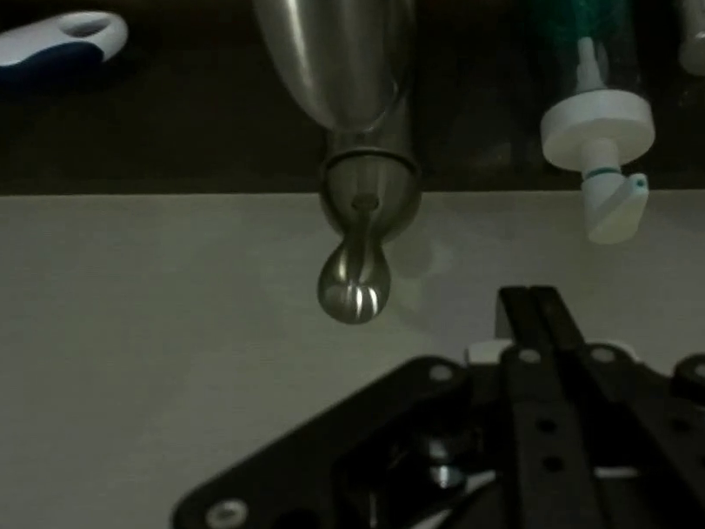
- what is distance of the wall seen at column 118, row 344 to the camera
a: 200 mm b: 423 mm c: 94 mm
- b
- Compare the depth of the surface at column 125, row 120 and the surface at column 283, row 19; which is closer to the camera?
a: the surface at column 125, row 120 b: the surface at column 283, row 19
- b
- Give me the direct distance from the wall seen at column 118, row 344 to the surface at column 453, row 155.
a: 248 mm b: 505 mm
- a
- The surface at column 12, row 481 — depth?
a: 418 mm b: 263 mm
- a
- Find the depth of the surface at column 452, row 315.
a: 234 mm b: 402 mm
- b
